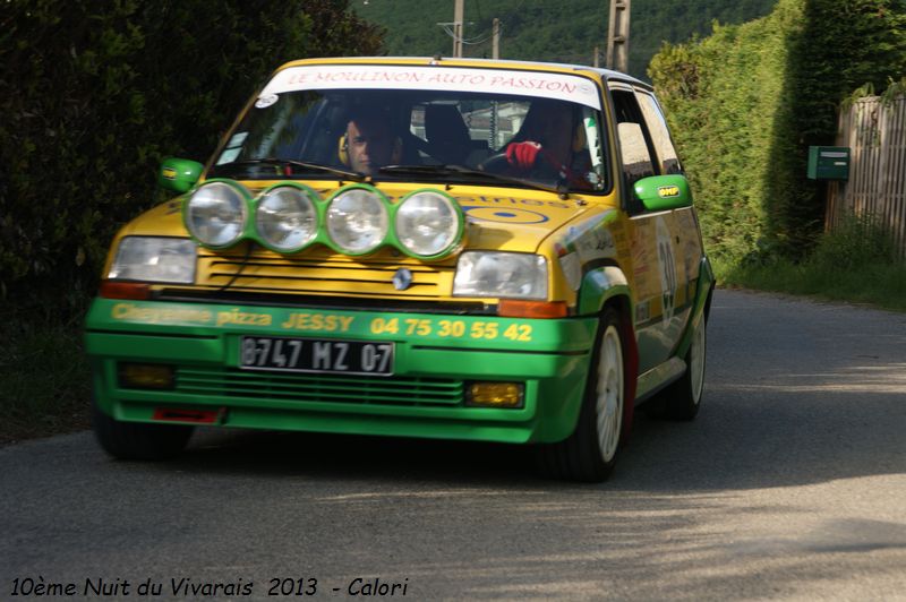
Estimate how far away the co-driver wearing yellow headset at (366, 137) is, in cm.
771.5
